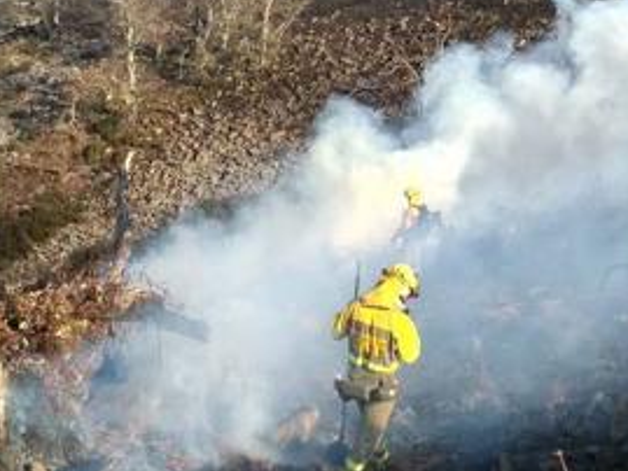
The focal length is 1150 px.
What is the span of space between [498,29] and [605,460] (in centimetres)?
1860

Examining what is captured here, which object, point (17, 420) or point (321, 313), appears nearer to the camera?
point (17, 420)

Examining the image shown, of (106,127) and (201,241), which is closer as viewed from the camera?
(201,241)

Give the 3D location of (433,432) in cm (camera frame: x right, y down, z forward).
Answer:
(108, 178, 1031)

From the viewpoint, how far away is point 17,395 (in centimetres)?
1011

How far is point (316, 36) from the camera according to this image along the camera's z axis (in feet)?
94.5

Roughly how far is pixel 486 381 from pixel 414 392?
2.37 ft

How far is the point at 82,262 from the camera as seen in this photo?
781 inches

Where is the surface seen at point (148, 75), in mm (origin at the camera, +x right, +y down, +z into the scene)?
(-4102, -3973, 28671)

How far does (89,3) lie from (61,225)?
14441 mm

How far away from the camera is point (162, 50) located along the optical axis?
2945 cm

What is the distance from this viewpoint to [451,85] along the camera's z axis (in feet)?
57.4

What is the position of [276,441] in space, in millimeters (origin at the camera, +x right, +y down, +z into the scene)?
(-335, 1873, 10432)

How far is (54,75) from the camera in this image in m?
29.5

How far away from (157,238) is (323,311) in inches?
237

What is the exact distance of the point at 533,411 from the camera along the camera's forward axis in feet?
33.6

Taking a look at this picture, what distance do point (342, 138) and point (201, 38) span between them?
34.0ft

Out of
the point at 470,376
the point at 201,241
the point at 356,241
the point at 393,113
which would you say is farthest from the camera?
the point at 393,113

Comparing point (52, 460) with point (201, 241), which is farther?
point (201, 241)

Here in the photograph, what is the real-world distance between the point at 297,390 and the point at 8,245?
1224cm

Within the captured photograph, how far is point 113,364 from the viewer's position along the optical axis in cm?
1136

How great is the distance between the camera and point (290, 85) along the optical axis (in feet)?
85.7

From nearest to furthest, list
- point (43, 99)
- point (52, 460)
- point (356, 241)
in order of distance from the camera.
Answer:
point (52, 460) → point (356, 241) → point (43, 99)
